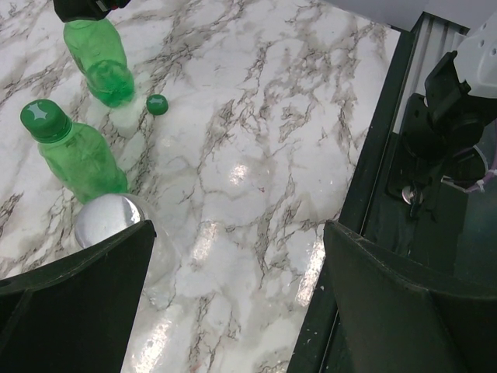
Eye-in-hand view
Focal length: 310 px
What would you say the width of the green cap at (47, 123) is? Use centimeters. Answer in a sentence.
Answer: The breadth of the green cap at (47, 123) is about 2.9 centimeters.
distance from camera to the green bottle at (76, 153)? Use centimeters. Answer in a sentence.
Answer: Looking through the camera, the green bottle at (76, 153) is about 27.2 centimeters away.
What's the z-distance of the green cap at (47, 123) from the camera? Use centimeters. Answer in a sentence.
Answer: The distance from the camera to the green cap at (47, 123) is 23.9 centimeters.
